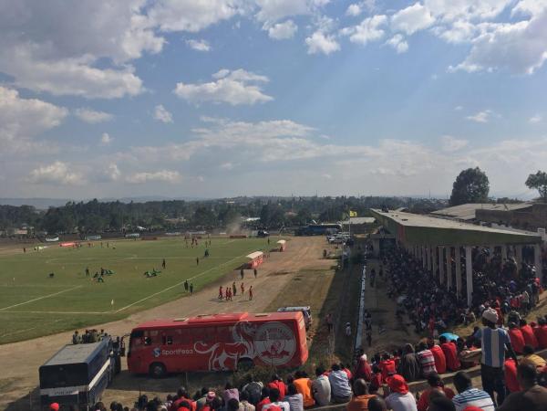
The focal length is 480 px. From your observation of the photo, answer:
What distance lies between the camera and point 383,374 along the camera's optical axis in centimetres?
1230

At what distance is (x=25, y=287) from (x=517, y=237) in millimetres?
45938

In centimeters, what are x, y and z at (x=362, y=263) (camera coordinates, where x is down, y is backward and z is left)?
(681, -5628, -1046)

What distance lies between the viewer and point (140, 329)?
69.3 feet

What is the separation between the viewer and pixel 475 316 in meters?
22.1

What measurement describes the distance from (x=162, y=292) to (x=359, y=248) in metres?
33.1

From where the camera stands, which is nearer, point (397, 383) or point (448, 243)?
point (397, 383)

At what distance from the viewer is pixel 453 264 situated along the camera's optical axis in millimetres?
36906

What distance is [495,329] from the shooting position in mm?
9531

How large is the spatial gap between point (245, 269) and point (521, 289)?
118 feet

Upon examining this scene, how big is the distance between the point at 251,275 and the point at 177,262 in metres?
17.2

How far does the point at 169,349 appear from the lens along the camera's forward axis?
20797 mm

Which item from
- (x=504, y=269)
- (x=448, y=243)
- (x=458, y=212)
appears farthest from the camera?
(x=458, y=212)

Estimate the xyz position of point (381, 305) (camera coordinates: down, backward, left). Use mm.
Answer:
(6626, -31734, -7170)

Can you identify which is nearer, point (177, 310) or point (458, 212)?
point (177, 310)

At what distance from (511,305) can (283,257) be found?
51329 millimetres

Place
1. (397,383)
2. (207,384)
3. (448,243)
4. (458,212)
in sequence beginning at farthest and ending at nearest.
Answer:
(458,212)
(448,243)
(207,384)
(397,383)

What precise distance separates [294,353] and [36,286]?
3884 centimetres

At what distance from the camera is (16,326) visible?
107 feet

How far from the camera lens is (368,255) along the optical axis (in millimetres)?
59188

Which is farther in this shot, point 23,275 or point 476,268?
point 23,275

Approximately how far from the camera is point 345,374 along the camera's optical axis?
12.6 meters

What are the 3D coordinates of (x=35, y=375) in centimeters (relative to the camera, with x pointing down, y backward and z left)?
(792, -2228, 1111)
